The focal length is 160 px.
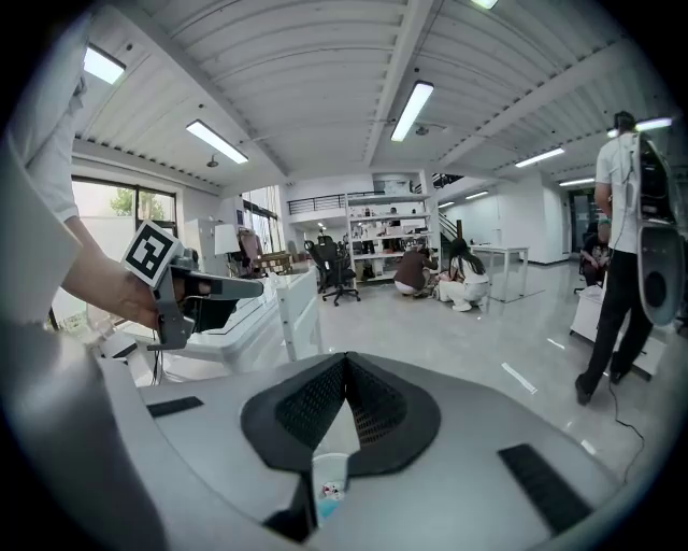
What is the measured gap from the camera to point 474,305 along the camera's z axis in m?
1.818

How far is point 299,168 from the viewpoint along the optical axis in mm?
3352

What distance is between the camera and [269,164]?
2.606 meters

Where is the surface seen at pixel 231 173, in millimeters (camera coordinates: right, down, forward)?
(-2660, -2272, 2887)

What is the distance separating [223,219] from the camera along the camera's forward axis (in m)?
3.581

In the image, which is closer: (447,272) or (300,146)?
(447,272)

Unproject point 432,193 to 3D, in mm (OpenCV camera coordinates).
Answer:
(2111, -1994, 3534)

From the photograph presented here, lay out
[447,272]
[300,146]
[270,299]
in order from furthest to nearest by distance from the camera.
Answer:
[300,146] → [447,272] → [270,299]

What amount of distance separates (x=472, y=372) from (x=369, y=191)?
521.0cm

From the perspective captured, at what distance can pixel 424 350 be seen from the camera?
1.267 meters

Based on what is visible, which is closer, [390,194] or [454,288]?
[454,288]

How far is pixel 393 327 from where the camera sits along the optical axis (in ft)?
5.644

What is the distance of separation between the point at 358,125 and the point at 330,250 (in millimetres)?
2266

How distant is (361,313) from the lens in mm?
2183

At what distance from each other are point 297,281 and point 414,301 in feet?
7.369

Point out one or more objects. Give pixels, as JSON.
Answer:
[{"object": "bin", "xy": [327, 485]}]

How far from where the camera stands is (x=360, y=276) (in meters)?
3.336

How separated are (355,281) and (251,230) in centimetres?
361.6
